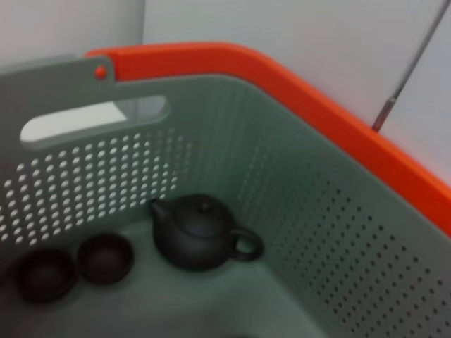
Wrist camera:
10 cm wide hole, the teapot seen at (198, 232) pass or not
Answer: yep
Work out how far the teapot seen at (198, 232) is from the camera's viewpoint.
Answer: 37.8 cm
